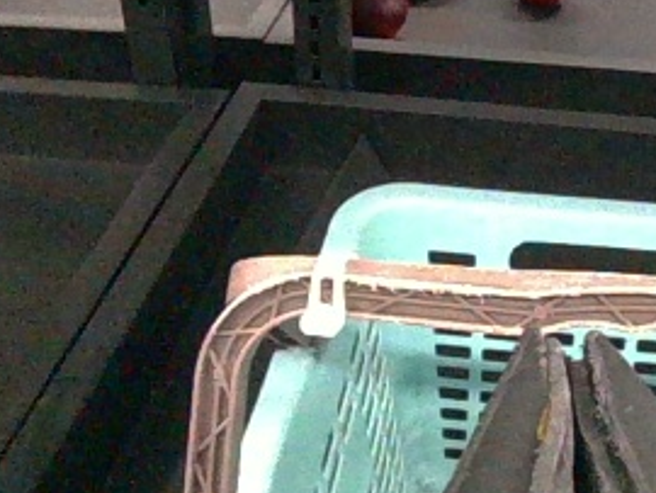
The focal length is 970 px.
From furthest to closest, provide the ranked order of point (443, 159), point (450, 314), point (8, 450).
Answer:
point (443, 159) → point (8, 450) → point (450, 314)

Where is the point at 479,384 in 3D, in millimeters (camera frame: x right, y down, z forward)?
(85, 77, 543)

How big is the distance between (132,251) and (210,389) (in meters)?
0.433

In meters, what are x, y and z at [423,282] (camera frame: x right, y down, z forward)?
(0.027, 0.010, 0.273)

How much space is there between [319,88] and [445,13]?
0.352 meters

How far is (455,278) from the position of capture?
274 mm

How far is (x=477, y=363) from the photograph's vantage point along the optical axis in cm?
52.9

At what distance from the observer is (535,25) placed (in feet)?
3.657

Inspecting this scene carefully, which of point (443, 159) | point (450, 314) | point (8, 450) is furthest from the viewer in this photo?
point (443, 159)

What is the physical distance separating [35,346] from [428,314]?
1.374ft

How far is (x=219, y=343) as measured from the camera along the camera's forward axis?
11.52 inches

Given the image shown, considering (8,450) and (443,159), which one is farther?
(443,159)

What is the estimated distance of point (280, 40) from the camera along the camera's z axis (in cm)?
93.5

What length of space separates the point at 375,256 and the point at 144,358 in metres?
0.223

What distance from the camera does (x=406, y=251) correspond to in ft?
1.663

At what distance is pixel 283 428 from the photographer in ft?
1.226

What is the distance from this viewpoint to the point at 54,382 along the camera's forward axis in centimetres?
60.8

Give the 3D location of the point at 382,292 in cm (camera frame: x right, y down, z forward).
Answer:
(1.6, 1.3, 27.6)

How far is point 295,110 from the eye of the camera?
0.853 meters

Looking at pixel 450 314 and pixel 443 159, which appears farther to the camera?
pixel 443 159

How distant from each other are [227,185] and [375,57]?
227 millimetres

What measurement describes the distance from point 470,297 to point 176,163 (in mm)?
555
